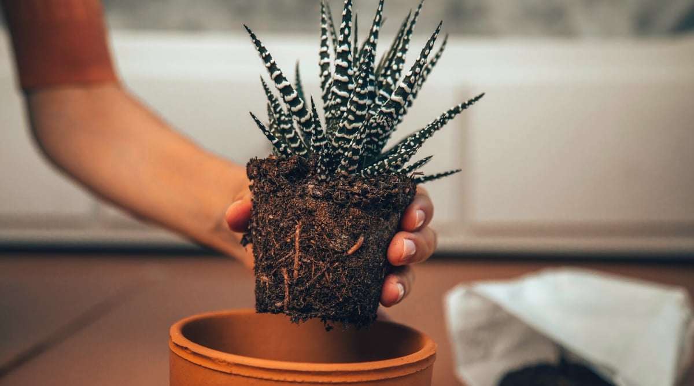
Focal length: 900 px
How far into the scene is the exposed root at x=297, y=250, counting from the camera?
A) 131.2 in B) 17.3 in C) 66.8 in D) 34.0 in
B
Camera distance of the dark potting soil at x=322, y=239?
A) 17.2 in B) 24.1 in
A
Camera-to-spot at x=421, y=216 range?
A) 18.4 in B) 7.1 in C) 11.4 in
A
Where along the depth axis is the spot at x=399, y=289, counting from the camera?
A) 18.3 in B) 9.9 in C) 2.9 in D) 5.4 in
A
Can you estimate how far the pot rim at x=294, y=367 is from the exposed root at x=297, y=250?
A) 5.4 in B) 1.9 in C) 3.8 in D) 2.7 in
D
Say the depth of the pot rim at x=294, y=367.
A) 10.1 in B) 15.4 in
B
